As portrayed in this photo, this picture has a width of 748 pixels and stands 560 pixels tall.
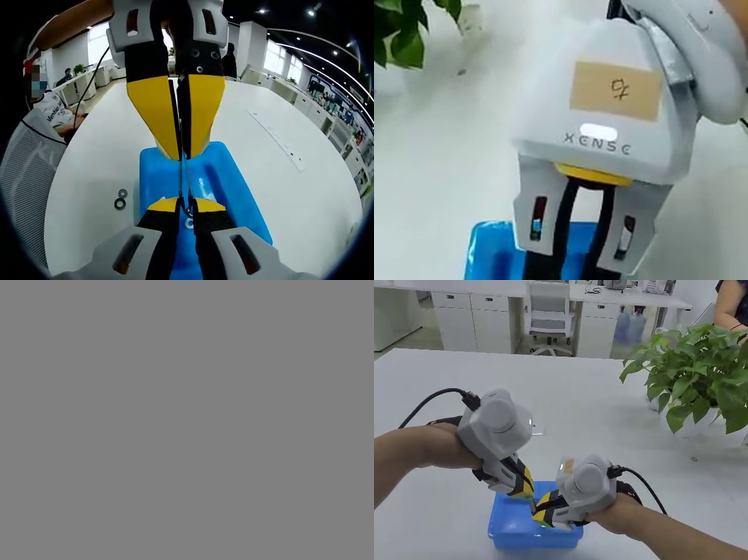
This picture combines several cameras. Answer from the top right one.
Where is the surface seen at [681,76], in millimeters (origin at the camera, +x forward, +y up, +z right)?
(85, 23, 40)

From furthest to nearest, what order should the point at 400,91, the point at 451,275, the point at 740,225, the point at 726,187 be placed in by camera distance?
the point at 400,91 → the point at 726,187 → the point at 740,225 → the point at 451,275

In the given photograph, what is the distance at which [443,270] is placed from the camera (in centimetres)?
23.4

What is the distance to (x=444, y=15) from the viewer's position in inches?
32.97

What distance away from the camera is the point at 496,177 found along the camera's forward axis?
0.316m

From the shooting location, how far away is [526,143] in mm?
87

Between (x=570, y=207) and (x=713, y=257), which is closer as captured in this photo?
(x=570, y=207)

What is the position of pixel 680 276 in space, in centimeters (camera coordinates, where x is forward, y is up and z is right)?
(22.1, -12.6, 11.7)

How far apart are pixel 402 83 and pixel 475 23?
0.218 meters

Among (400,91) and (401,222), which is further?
(400,91)

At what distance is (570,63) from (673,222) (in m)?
0.240

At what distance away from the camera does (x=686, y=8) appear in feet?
0.245

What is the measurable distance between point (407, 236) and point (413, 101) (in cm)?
27.9

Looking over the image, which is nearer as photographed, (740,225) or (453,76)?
(740,225)

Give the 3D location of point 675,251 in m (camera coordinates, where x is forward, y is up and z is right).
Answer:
(0.241, -0.106, 0.116)

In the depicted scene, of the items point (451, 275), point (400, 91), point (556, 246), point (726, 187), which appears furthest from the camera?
point (400, 91)

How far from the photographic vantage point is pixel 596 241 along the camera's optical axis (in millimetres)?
154

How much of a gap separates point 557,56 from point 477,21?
1.984 feet

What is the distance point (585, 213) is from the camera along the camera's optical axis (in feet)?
0.907

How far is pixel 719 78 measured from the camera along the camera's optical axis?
76 millimetres

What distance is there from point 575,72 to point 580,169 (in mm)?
32

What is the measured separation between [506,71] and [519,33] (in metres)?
0.189

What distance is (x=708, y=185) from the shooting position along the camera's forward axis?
296 mm
